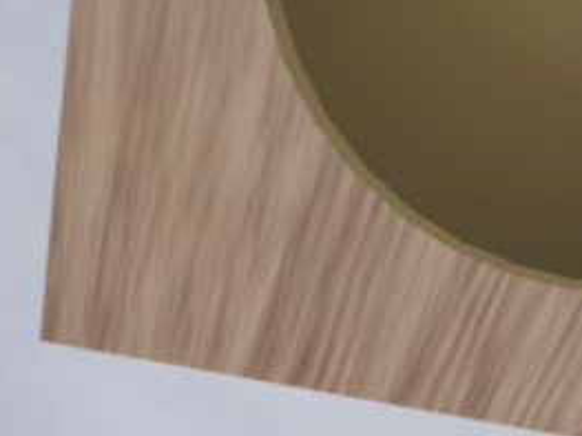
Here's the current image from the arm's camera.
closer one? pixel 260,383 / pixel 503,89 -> pixel 503,89
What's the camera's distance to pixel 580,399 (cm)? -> 33.3 cm
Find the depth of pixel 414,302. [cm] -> 31.3 cm
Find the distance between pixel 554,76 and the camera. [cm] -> 25.4 cm
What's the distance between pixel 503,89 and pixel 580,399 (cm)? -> 13.1 cm
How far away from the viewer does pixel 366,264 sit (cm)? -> 30.5 cm
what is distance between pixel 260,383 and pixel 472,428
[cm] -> 7.4 cm
